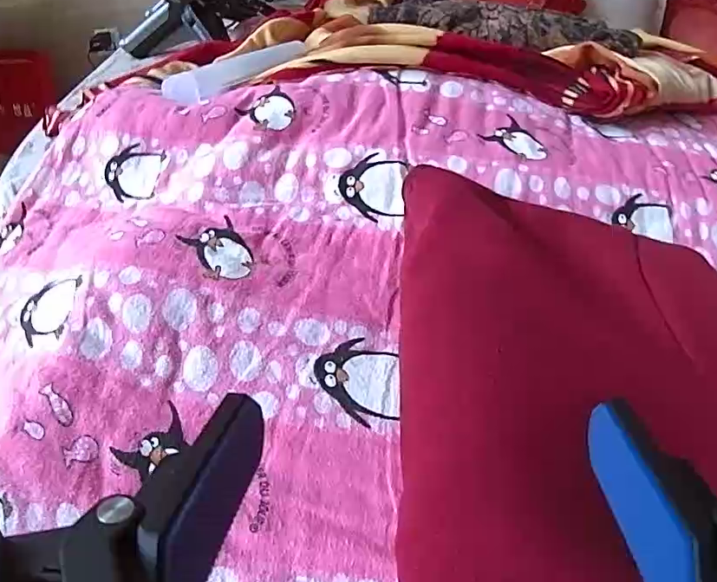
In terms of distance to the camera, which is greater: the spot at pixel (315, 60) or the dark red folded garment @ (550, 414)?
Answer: spot at pixel (315, 60)
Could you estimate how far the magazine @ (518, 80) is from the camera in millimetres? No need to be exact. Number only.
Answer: No magazine in this image
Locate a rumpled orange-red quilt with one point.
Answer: (583, 69)
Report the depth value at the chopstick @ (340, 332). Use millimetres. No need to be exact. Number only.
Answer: Not in the image
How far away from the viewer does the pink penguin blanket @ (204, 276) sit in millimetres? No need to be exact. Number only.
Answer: 293
